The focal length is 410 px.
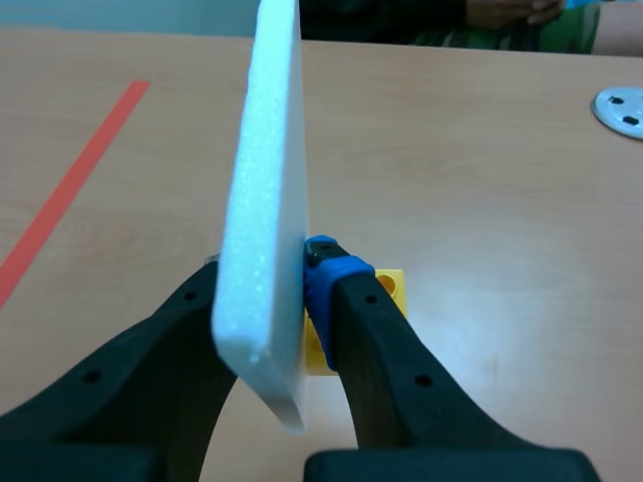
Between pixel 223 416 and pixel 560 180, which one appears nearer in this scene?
pixel 223 416

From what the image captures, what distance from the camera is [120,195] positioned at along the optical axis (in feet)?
1.051

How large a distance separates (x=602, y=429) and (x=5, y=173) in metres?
0.459

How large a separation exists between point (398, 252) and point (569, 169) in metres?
0.172

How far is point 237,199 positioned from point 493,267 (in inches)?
9.99

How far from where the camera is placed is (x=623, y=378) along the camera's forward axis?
23.2 centimetres

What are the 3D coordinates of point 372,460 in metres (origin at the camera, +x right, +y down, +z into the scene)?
(0.006, 0.024, 0.044)

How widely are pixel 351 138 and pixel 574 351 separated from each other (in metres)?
0.232

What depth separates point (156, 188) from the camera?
0.324m

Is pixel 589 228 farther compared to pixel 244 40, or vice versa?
pixel 244 40

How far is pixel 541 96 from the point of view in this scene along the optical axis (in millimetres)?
388

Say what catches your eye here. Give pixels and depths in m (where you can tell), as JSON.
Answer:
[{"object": "round metal disc", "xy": [629, 104], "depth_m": 0.366}, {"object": "yellow brick", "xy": [393, 290]}, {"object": "white foam card", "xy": [265, 181], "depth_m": 0.065}]

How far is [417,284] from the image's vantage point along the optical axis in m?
0.272

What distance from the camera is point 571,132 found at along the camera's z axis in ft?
1.171

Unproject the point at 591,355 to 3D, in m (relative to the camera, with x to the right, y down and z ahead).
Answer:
(0.164, 0.070, 0.240)

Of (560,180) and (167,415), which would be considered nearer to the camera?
(167,415)

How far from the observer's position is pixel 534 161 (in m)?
0.337

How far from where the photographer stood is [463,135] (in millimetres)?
357
